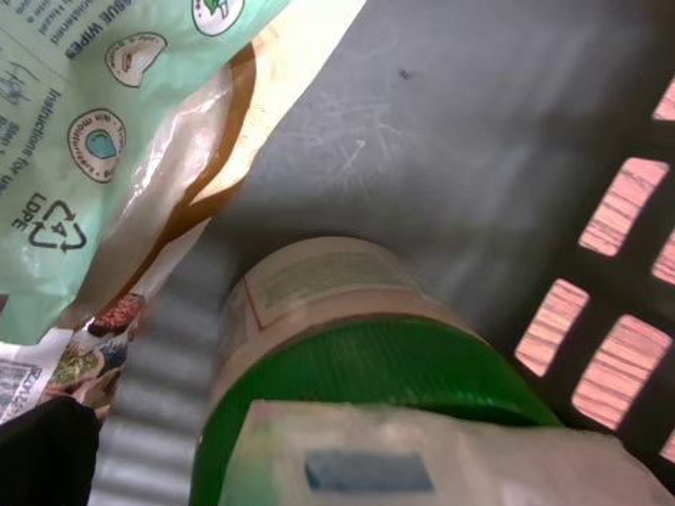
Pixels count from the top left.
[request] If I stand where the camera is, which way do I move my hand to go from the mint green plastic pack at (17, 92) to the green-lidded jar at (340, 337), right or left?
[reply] right
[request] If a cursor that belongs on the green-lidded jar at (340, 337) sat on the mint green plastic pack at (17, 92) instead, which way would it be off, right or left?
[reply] left
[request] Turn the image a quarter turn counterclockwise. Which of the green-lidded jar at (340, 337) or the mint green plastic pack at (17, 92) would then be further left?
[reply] the mint green plastic pack
